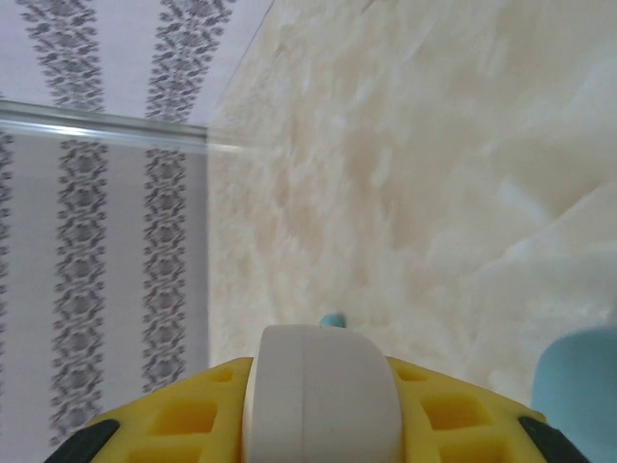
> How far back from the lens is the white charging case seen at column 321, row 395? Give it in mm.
69 mm
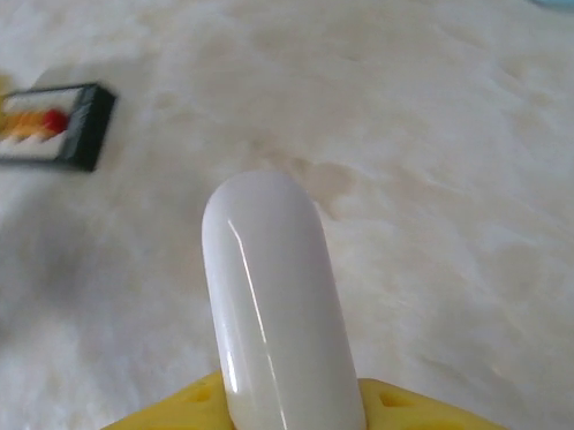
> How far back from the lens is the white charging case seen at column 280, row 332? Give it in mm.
68 mm
